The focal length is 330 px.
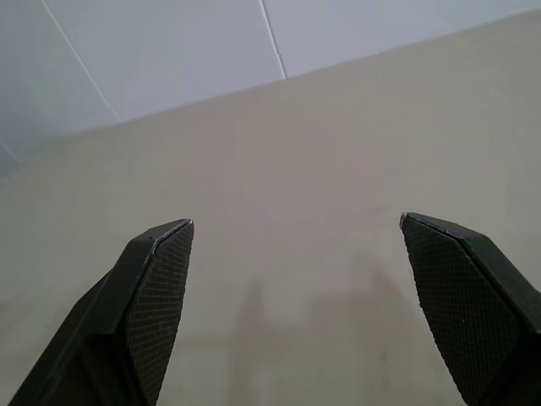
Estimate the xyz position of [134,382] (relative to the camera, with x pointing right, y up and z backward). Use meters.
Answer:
(-0.025, -0.034, -0.063)

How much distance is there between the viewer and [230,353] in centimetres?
18.0

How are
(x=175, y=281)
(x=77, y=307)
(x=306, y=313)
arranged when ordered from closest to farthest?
(x=77, y=307) < (x=175, y=281) < (x=306, y=313)

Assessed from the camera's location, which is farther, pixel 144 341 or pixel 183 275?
pixel 183 275

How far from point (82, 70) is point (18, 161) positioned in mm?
397

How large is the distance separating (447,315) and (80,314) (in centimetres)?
7.9

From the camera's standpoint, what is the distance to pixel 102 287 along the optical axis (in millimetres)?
65

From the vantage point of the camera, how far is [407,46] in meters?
0.479

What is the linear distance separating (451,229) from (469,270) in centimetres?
1.4

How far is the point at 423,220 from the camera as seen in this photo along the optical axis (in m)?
0.092

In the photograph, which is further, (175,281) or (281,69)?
(281,69)

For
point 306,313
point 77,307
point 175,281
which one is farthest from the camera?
point 306,313

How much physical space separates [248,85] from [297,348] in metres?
0.506

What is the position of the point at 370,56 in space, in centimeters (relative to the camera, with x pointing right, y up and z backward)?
(16.0, 22.5, -50.7)

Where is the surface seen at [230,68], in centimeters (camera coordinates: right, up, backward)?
(-6.1, 23.3, -57.6)

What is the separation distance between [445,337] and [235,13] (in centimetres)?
55.5

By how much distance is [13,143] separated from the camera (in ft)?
2.751

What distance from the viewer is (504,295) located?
0.204 ft

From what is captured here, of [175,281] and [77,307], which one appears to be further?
[175,281]

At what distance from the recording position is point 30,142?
32.43 inches

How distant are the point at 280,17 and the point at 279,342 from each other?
1.612 feet

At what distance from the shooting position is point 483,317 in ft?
0.217

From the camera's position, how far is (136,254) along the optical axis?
0.073 meters
